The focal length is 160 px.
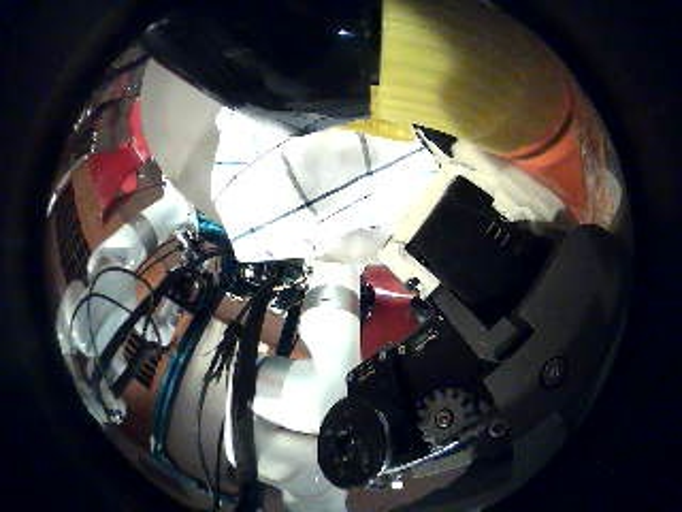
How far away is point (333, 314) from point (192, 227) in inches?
17.63

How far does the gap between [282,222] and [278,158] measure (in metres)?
0.058

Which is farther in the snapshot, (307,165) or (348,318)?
(348,318)

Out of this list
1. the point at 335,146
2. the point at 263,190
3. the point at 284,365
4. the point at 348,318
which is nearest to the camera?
the point at 335,146

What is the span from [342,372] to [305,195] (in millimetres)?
202

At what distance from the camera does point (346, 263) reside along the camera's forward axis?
0.995ft

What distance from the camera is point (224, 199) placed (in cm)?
15.6

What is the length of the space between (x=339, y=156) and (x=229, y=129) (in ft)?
0.419

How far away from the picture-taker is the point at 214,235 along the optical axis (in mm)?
385

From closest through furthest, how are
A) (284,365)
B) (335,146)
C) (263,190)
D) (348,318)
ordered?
1. (335,146)
2. (263,190)
3. (284,365)
4. (348,318)

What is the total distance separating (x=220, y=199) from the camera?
0.527ft

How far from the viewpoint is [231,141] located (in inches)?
5.02

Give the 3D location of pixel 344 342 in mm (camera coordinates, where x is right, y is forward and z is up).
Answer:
(6, 203, -123)

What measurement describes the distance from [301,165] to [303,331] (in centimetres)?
22.1

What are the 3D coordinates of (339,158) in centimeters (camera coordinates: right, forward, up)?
(0.0, 11.2, 7.0)

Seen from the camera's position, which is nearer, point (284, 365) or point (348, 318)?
point (284, 365)

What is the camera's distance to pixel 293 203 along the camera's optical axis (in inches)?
5.35

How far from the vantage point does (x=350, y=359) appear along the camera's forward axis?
0.616 feet

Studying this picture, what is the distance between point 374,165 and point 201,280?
507mm

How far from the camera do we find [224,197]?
0.156 metres

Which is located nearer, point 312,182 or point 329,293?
point 312,182

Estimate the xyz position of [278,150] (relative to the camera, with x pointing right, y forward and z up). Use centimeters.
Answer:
(-4.9, 11.0, 8.0)

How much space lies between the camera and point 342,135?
0.099 m
